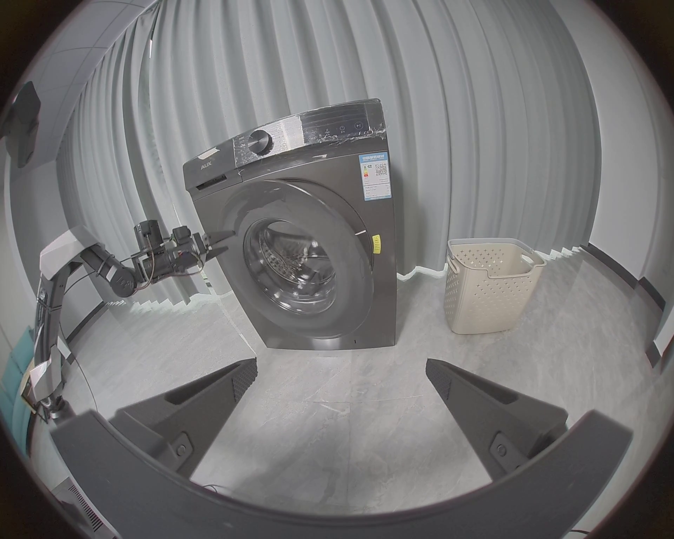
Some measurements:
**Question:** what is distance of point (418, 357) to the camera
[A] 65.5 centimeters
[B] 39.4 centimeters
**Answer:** A

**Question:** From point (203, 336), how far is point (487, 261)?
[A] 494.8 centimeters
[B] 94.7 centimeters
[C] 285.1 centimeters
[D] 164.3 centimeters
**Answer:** D

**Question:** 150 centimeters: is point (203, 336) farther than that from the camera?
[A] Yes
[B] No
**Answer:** B

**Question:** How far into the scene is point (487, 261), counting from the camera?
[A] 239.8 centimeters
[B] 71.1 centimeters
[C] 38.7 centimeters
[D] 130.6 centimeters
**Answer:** B

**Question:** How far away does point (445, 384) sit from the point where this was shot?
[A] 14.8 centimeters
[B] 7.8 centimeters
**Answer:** B

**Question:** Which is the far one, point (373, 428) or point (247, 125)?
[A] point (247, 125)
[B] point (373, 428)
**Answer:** A

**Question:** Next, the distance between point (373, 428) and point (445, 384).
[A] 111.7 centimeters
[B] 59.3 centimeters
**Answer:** B

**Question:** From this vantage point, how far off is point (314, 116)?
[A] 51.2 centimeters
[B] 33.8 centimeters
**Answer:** B

